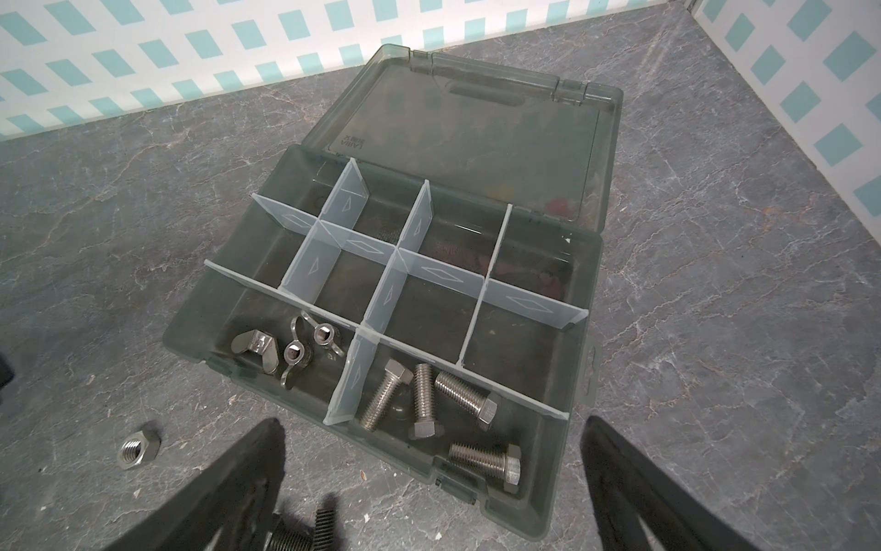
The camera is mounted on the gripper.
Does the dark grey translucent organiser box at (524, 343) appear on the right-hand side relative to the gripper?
yes
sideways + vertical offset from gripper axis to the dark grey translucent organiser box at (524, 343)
Shift 3.1 inches right and 3.3 inches down.
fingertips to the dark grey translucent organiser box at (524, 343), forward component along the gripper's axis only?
Roughly 5.5 inches ahead of the tips.
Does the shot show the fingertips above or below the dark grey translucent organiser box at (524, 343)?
In the shot, the fingertips are below the dark grey translucent organiser box at (524, 343).
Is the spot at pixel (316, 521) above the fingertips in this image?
No.
